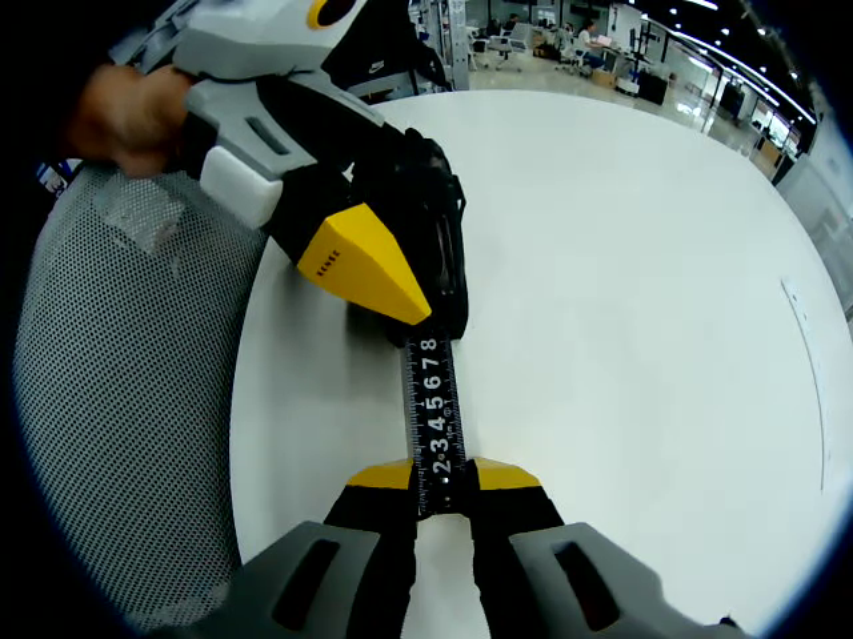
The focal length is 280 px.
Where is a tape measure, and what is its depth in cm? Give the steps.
Location: (433, 420)
Edges: (408, 427), (460, 421)
Apparent size = √((460 - 408)² + (427 - 421)²) = 52 px
Real size ≈ 2.3 cm
Depth = focal length · real size / apparent size = 280 · 2.3 / 52 = 12.4 cm
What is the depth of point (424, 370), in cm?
13.0
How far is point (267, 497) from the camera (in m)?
0.120
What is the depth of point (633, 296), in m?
0.156
